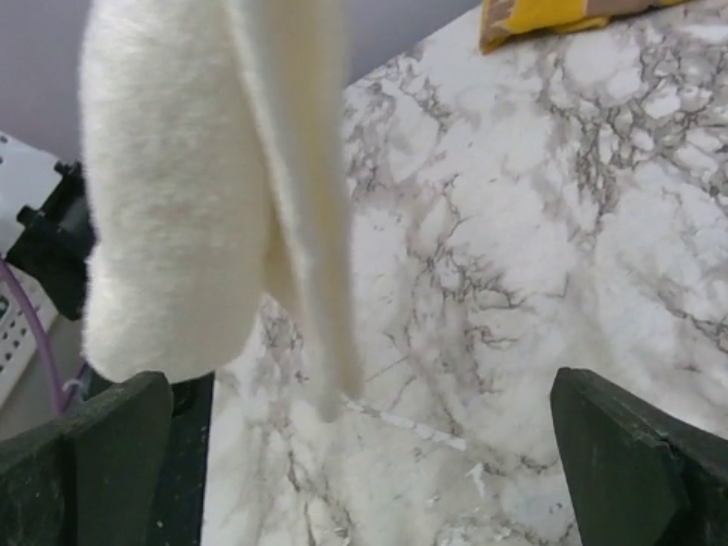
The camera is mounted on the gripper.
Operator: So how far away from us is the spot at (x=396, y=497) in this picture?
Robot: 0.325 m
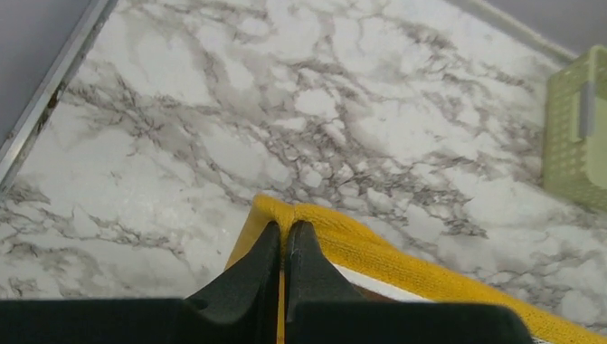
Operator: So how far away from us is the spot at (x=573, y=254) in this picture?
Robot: 0.559 m
